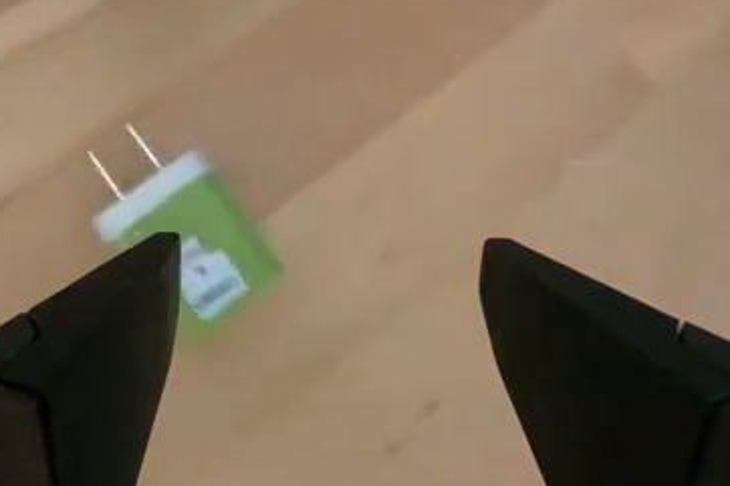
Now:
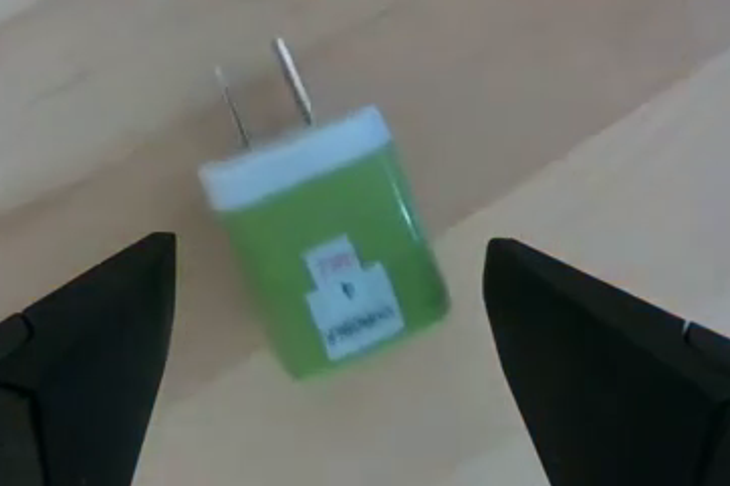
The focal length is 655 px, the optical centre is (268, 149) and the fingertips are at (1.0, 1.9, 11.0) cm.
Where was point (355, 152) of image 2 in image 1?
[188, 180]
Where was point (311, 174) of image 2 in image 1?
[161, 200]
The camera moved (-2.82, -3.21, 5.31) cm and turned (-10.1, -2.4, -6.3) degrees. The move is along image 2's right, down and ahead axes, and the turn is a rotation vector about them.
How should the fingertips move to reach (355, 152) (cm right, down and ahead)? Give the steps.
Match in image 1: (188, 180)
Lens distortion: small
Corrected for the turn = (188, 180) rotated by (10.1, 2.4, 6.3) degrees = (219, 57)
Disparity in x = 219 − 355 = -136 px
Pixels from centre = 219 − 268 = -49 px
Depth = (focal length × move right − pixels from centre × move ahead) ÷ disparity = (655 × (-2.82) − (-49) × 5.31) ÷ (-136) = (-1847.1 − (-260.19)) ÷ (-136) = -1586.91 ÷ (-136) = 11.7 cm
Right of the camera = (x − centre x) × depth ÷ focal length = (355 − 268) × 11.7 ÷ 655 = 1.6 cm
Down from the camera = (y − centre y) × depth ÷ focal length = (152 − 149) × 11.7 ÷ 655 = 0.1 cm
Offset = (right, down, depth) − fingertips = (1.6, 0.1, 11.7) − (1.0, 1.9, 11.0) = (0.6, -1.8, 0.7) cm
Would the fingertips close on that exact spot? maybe
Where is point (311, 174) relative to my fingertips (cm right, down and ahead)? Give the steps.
Match in image 1: (161, 200)
Lens distortion: small
Corrected for the turn = (161, 200) rotated by (10.1, 2.4, 6.3) degrees = (190, 74)
Disparity in x = 190 − 311 = -121 px
Pixels from centre = 190 − 268 = -78 px
Depth = (focal length × move right − pixels from centre × move ahead) ÷ disparity = (655 × (-2.82) − (-78) × 5.31) ÷ (-121) = (-1847.1 − (-414.18)) ÷ (-121) = -1432.92 ÷ (-121) = 11.8 cm
Right of the camera = (x − centre x) × depth ÷ focal length = (311 − 268) × 11.8 ÷ 655 = 0.8 cm
Down from the camera = (y − centre y) × depth ÷ focal length = (174 − 149) × 11.8 ÷ 655 = 0.5 cm
Offset = (right, down, depth) − fingertips = (0.8, 0.5, 11.8) − (1.0, 1.9, 11.0) = (-0.2, -1.4, 0.8) cm
Would the fingertips close on that exact spot? maybe
